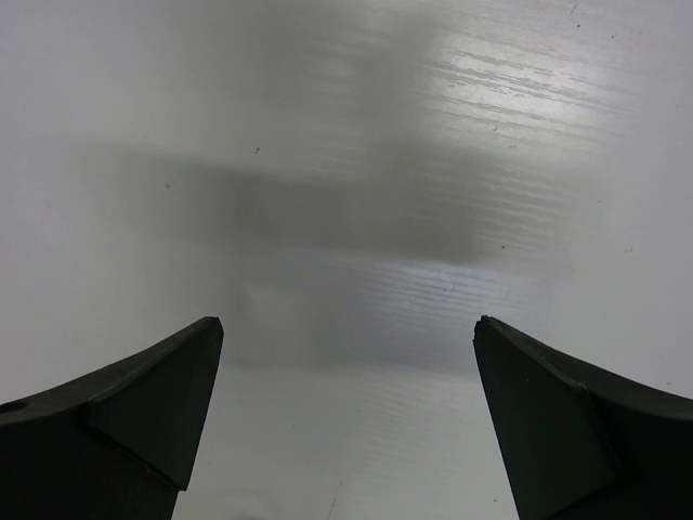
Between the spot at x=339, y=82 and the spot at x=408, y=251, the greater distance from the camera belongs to the spot at x=408, y=251.
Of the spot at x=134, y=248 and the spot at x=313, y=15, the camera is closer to the spot at x=313, y=15.
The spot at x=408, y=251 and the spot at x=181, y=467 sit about 0.108 metres from each other.
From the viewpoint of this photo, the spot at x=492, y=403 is 0.131 metres away.
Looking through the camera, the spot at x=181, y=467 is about 0.113 metres away.
